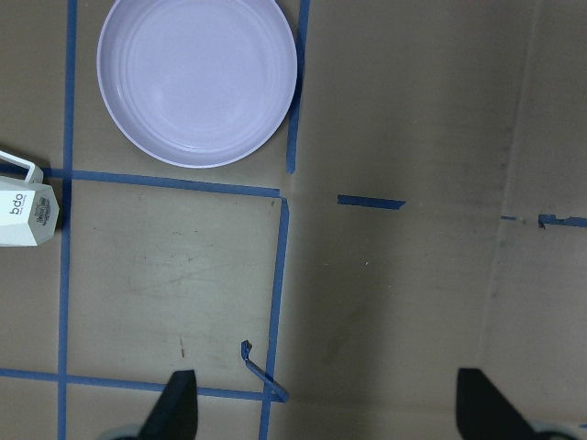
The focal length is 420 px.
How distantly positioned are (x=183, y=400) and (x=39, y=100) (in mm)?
440

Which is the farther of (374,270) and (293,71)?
(374,270)

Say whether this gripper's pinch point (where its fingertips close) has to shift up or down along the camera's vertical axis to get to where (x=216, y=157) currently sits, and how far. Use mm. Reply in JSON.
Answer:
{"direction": "up", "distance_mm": 124}

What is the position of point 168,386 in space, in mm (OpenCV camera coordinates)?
(-40, 52, 132)

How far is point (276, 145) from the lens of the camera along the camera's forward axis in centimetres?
45.6

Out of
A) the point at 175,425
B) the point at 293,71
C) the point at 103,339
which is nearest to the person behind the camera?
the point at 175,425

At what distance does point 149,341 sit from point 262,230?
0.186m

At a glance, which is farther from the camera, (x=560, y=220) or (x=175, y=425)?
(x=560, y=220)

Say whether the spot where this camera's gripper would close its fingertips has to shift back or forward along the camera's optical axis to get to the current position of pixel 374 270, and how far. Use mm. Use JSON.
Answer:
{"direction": "forward", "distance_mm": 316}

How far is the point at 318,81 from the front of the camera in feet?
1.463

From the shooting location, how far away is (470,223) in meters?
0.469

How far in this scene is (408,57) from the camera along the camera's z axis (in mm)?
443

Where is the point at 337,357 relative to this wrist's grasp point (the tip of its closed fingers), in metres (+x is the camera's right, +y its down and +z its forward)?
(0.034, 0.102, 0.331)

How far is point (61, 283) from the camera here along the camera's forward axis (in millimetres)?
479

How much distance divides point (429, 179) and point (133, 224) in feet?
1.080

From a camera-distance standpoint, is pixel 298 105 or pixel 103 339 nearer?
pixel 298 105

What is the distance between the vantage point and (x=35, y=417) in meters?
0.503

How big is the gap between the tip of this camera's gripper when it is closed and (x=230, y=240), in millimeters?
325

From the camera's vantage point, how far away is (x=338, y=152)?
1.501 feet

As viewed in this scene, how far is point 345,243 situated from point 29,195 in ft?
1.060

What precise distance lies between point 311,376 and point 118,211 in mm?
288

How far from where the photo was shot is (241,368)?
494 millimetres

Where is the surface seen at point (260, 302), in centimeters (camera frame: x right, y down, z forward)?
(-4.2, 9.4, 48.2)

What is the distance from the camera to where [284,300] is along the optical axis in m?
0.482

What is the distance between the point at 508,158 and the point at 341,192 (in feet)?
0.604

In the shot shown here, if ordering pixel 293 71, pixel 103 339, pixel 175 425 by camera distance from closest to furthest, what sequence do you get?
pixel 175 425 → pixel 293 71 → pixel 103 339

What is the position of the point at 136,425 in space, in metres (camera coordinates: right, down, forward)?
(-0.192, 0.246, 0.504)
